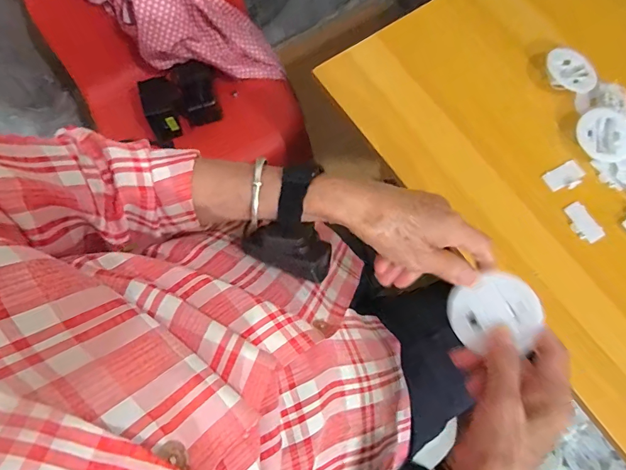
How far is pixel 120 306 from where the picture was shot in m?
0.19

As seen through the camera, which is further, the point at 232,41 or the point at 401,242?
the point at 232,41

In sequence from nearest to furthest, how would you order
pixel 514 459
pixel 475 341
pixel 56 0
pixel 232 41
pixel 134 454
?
pixel 134 454 → pixel 514 459 → pixel 475 341 → pixel 56 0 → pixel 232 41

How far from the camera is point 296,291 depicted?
0.32 metres

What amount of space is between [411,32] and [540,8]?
0.627 ft

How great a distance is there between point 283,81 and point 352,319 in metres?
0.51

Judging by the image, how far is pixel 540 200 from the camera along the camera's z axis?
1.481ft

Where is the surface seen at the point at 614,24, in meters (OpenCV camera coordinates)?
(0.405, -0.283, 0.521)

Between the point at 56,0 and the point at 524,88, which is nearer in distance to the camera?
the point at 524,88

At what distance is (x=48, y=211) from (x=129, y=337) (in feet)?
0.37

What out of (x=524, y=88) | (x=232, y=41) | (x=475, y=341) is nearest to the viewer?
(x=475, y=341)

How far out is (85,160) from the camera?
0.917 feet

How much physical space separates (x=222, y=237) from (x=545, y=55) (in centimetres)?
46.9

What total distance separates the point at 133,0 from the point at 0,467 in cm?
63.6

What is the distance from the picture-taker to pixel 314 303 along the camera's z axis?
321mm

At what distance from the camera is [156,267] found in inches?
10.36

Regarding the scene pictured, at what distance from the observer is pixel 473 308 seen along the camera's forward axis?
1.056 ft

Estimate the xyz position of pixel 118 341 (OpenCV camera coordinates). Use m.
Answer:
(-0.088, 0.048, 0.176)

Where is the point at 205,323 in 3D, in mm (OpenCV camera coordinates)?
(-63, 52, 227)

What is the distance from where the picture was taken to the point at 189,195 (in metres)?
0.29

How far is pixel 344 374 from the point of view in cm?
30.3

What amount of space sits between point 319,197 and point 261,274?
8.5 cm

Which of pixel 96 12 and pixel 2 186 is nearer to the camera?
pixel 2 186
